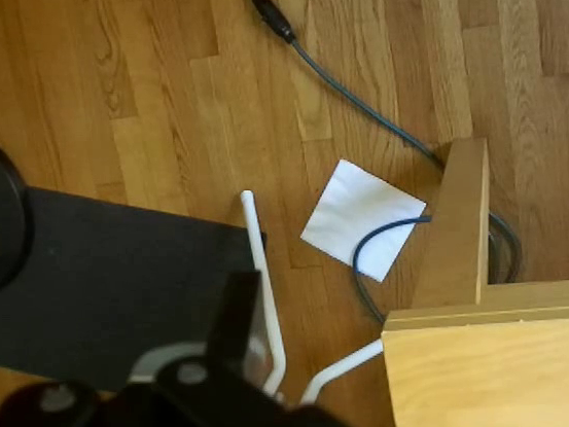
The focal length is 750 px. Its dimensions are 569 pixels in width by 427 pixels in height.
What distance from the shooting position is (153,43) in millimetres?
1274

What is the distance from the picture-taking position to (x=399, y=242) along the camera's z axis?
125.5 centimetres

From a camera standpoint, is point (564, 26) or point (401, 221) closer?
point (564, 26)

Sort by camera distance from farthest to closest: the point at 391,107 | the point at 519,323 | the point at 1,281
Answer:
1. the point at 1,281
2. the point at 391,107
3. the point at 519,323

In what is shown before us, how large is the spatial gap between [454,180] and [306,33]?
0.396m

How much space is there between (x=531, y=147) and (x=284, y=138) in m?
0.398

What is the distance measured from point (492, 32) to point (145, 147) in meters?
0.616

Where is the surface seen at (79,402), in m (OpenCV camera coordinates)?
(-0.029, 0.027, 0.109)

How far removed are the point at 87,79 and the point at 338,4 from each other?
18.14 inches

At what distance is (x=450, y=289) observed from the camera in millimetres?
580

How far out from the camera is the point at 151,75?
4.240 ft

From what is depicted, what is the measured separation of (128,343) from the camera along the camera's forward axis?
4.795 feet

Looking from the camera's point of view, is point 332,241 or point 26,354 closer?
point 332,241

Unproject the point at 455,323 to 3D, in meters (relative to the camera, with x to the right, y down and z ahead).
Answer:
(0.115, 0.074, 0.501)

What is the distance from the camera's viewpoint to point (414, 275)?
1.264 meters

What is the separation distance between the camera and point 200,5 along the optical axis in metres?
1.232

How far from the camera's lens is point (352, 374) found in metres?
1.355

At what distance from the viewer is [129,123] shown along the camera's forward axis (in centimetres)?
133.1

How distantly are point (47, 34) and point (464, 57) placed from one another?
2.325ft

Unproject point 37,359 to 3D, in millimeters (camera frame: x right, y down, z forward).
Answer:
(-485, 289, 1529)

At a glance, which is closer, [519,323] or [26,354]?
[519,323]

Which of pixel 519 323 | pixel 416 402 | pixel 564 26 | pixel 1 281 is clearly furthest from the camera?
pixel 1 281

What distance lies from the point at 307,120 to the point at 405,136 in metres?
0.165
